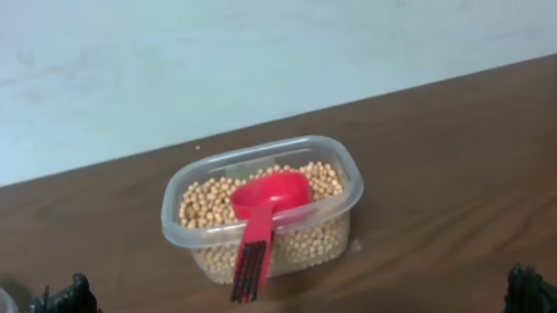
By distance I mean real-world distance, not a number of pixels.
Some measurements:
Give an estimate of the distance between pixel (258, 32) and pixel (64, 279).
14.7 inches

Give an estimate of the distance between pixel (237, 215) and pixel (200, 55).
12.0 inches

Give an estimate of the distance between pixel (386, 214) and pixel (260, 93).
11.2 inches

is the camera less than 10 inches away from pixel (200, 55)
no

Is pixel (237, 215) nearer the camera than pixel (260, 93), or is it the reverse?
pixel (237, 215)

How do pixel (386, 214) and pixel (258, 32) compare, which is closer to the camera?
pixel (386, 214)

